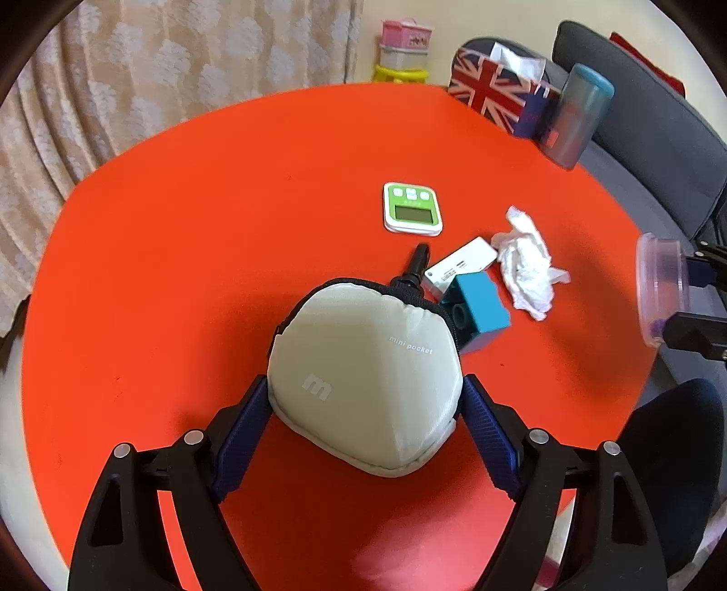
What's the depth of the white pouch at (363, 378) in this frame (centimeters)?
Answer: 10.9 centimetres
Depth estimate for point (450, 199), please. [centimeters]
Answer: 20.5 centimetres
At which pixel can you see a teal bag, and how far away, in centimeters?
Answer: I can't spot any teal bag.
Can you see whether the red table at (205, 237) or point (414, 356) is farther from the camera?
Answer: The red table at (205, 237)
